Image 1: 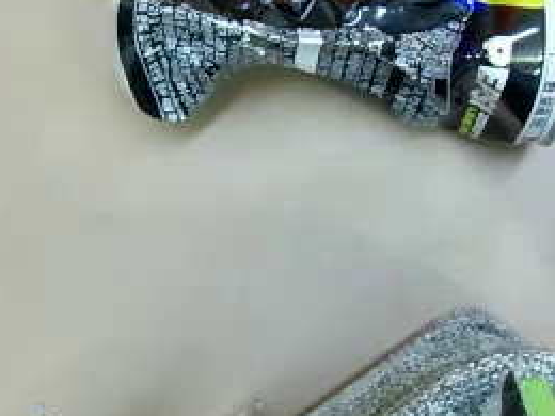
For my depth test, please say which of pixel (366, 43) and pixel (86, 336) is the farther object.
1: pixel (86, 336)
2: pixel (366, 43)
1
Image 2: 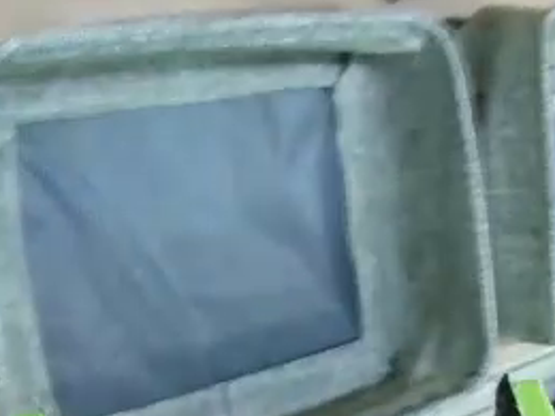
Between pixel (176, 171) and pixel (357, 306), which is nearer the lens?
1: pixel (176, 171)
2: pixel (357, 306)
1
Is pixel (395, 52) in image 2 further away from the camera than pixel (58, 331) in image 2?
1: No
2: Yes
2
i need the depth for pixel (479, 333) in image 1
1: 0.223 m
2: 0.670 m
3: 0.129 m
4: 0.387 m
1
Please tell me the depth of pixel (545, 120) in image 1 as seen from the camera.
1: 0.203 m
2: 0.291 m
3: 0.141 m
1
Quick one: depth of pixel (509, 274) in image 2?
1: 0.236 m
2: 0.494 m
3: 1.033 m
2
